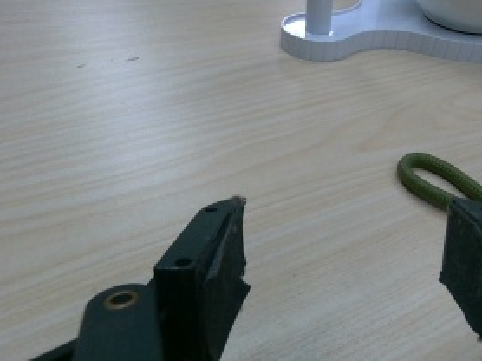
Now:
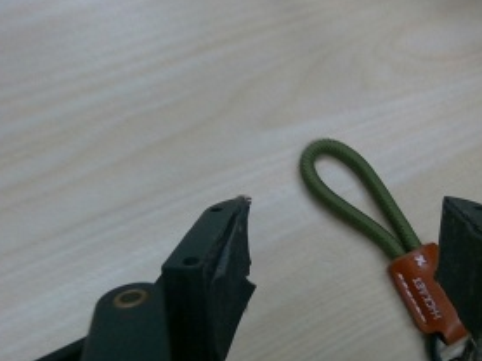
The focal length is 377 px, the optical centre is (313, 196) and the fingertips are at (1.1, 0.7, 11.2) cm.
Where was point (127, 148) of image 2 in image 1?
[249, 162]
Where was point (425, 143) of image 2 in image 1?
out of view
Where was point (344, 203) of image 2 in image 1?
[448, 199]
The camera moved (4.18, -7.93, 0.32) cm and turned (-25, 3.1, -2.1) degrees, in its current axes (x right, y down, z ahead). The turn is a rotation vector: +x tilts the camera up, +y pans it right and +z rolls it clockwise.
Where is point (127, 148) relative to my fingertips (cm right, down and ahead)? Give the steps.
In image 1: (249, 162)
Lens distortion: small
Without the rotation = (249, 162) rotated by (25, -3.1, 2.1) degrees = (221, -28)
Shift in y = -28 − 148 = -176 px
Pixels from centre = -28 − 196 = -224 px
Depth = (focal length × move down − pixels from centre × move ahead) / shift = (377 × (-7.93) − (-224) × 0.32) / (-176) = (-2989.61 − (-71.68)) / (-176) = -2917.93 / (-176) = 16.6 cm
Right of the camera = (x − centre x) × depth / focal length = (127 − 313) × 16.6 / 377 = -8.2 cm
Down from the camera = (y − centre y) × depth / focal length = (148 − 196) × 16.6 / 377 = -2.1 cm
Offset = (right, down, depth) − fingertips = (-8.2, -2.1, 16.6) − (1.1, 0.7, 11.2) = (-9.3, -2.8, 5.4) cm
Between the fingers? no
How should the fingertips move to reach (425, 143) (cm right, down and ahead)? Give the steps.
In image 1: out of view, so can't triangulate
Estimated depth ≈ 18.8 cm
Right of the camera = (x − centre x) × depth / focal length = (425 − 313) × 18.8 / 377 = 5.6 cm
Down from the camera = (y − centre y) × depth / focal length = (143 − 196) × 18.8 / 377 = -2.6 cm
Offset = (right, down, depth) − fingertips = (5.6, -2.6, 18.8) − (1.1, 0.7, 11.2) = (4.5, -3.3, 7.6) cm
Between the fingers? no
